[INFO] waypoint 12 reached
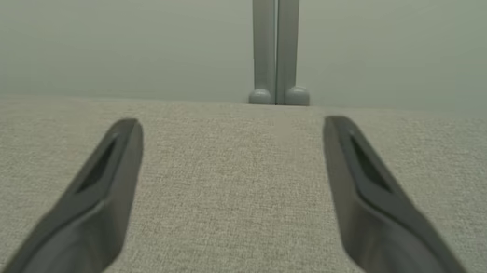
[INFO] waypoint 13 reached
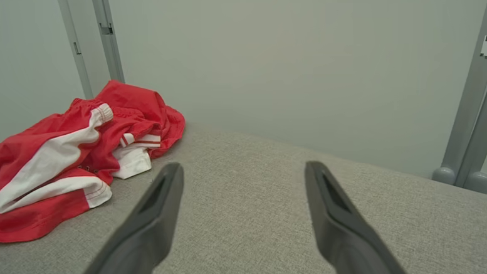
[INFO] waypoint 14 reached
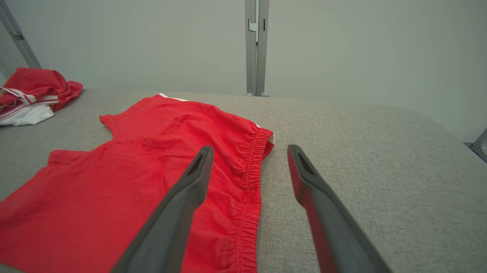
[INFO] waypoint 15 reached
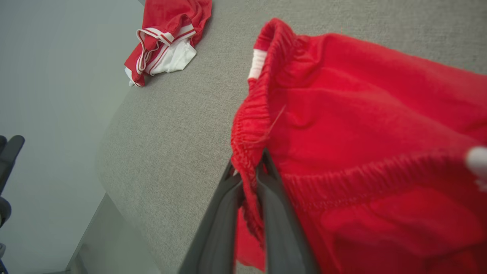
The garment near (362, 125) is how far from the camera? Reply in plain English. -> About 12.2 cm from the camera.
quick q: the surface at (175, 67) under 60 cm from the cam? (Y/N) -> Y.
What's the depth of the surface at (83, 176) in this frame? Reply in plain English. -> About 65.4 cm from the camera.
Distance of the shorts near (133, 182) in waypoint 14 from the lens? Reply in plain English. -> 21.0 cm or so.
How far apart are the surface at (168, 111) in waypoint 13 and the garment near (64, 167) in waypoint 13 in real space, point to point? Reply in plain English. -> Roughly 26.8 cm in a straight line.
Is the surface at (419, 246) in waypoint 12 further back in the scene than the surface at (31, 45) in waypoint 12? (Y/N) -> N.
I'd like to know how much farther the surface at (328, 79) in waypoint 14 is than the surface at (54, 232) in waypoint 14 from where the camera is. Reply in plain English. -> By about 49.2 cm.
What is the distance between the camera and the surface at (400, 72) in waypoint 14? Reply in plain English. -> Depth: 60.9 cm.
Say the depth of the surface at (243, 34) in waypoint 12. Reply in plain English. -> 68.9 cm from the camera.
